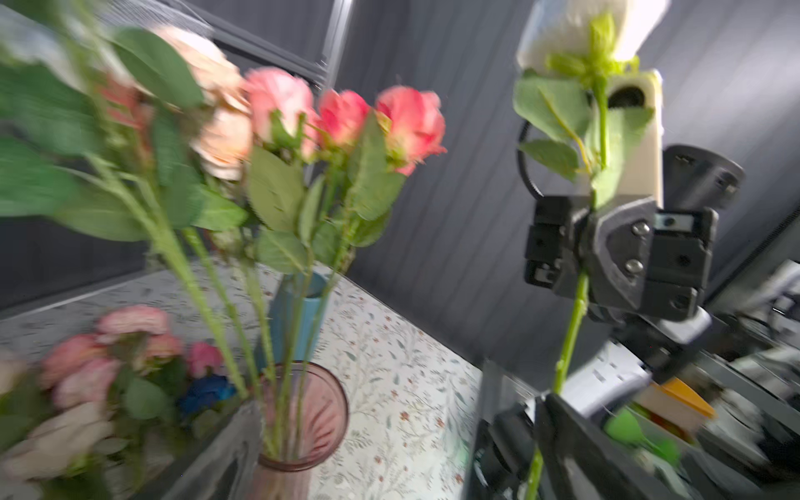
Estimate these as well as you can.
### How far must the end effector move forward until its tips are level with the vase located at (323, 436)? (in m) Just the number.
0.103

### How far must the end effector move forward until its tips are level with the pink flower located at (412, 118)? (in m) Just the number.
0.205

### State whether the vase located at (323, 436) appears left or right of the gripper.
left

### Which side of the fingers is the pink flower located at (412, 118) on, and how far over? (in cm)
right by 1.1

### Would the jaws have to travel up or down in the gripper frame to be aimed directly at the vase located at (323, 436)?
down

